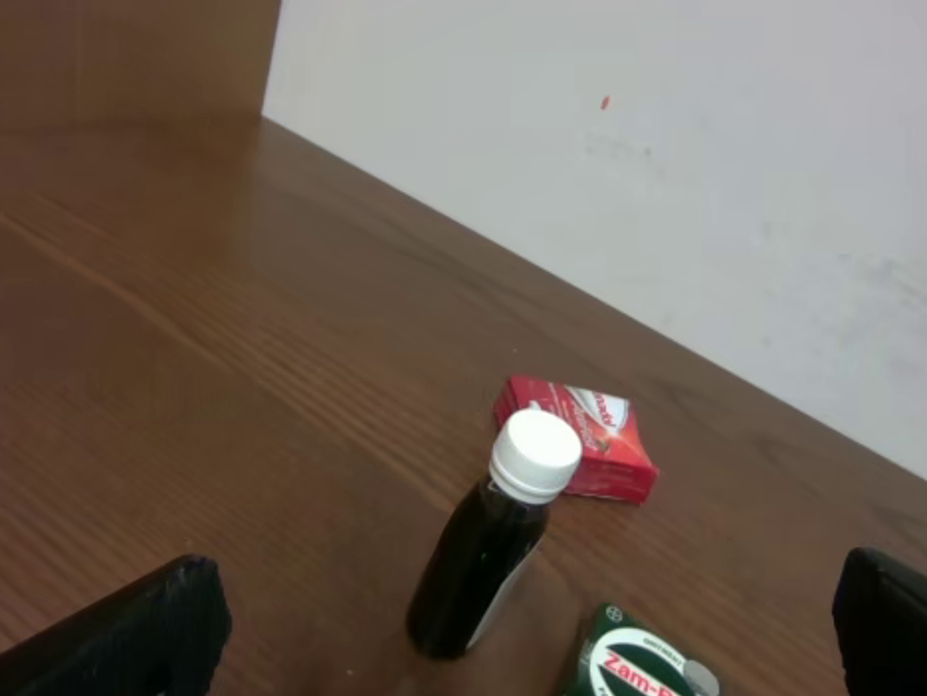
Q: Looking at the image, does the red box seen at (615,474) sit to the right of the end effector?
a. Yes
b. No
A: a.
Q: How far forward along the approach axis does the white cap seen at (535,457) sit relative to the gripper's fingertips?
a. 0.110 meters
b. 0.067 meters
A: a.
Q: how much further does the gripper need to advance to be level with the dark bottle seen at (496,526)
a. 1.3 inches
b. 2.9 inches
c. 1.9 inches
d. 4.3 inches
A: d.
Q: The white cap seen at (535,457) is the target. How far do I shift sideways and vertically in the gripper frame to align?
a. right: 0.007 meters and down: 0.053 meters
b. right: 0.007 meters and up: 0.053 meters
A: a.
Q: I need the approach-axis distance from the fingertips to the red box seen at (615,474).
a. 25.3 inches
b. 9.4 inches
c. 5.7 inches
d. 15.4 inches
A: b.
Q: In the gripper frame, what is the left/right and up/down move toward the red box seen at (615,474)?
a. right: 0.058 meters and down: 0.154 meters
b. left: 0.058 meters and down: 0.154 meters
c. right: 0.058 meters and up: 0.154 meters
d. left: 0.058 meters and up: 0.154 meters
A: a.
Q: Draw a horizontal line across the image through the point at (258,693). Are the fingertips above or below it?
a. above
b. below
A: a.
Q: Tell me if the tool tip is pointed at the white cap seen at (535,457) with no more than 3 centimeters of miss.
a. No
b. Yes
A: a.
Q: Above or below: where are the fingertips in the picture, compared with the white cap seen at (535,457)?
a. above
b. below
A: b.
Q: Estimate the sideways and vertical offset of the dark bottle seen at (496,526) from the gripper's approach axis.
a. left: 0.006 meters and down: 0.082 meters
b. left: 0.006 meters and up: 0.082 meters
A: a.
